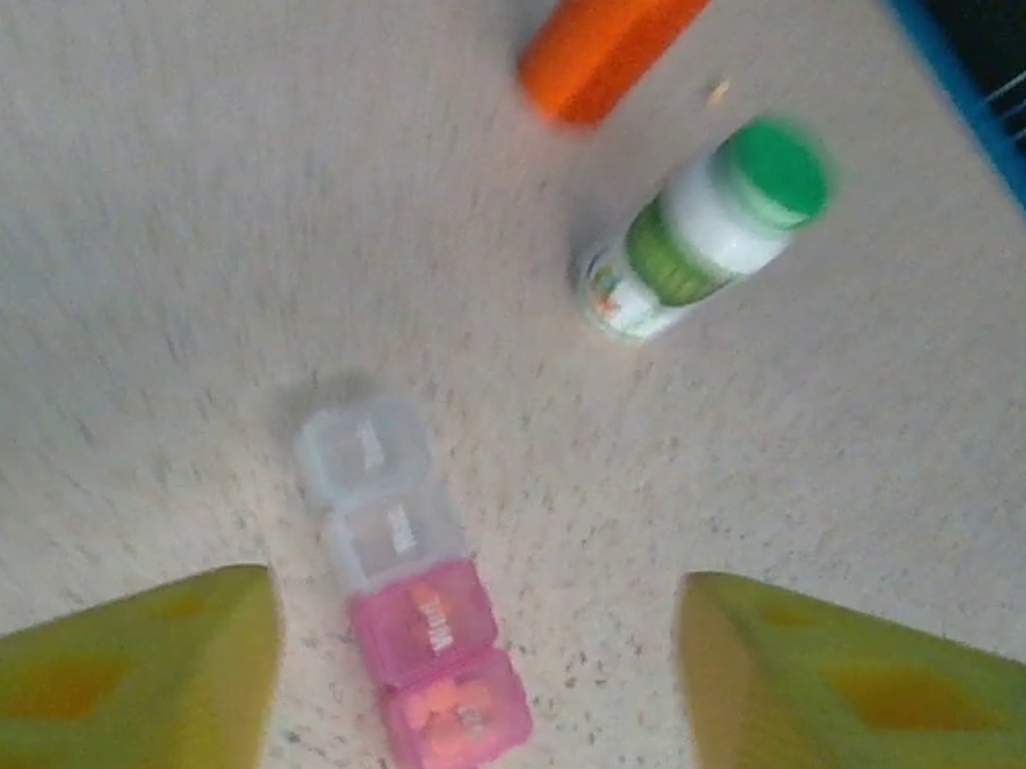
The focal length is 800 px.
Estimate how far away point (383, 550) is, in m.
0.246
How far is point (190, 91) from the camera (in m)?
0.309
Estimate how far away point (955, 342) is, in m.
0.456
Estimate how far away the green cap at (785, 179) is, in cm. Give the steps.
Real size ≈ 3.9 cm
Edge pixels: (738, 132), (819, 213)
Apparent size = √((819 − 738)² + (213 − 132)²) = 115 px
Depth = focal length × real size ÷ apparent size = 800 × 3.9 ÷ 115 = 27.1 cm
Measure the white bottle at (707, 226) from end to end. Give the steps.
Real size ≈ 11.1 cm
Edge pixels: (585, 307), (824, 150)
Apparent size = √((824 − 585)² + (307 − 150)²) = 286 px
